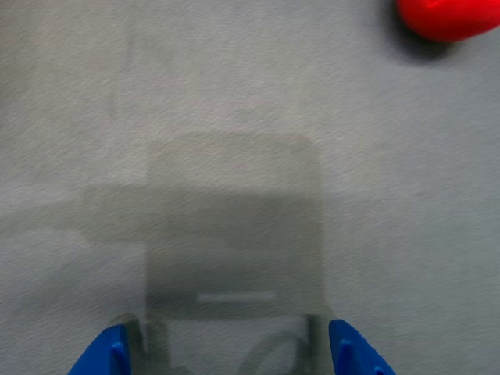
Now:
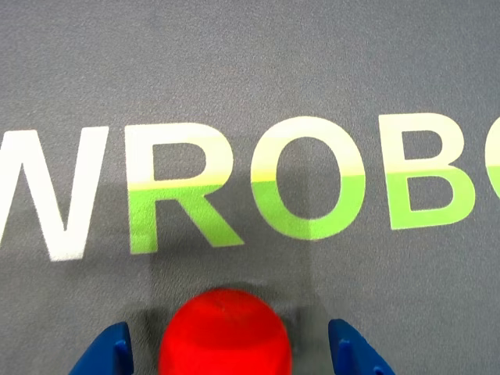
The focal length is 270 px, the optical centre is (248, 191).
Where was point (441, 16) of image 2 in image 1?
out of view
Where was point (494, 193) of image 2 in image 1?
out of view
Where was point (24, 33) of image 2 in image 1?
out of view
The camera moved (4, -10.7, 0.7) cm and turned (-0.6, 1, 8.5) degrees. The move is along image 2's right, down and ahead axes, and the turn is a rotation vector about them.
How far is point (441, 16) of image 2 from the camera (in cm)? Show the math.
Match in image 1: out of view, so can't triangulate
Depth ≈ 13.0 cm
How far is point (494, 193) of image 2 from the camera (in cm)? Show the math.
Match in image 1: out of view, so can't triangulate
Depth ≈ 12.3 cm
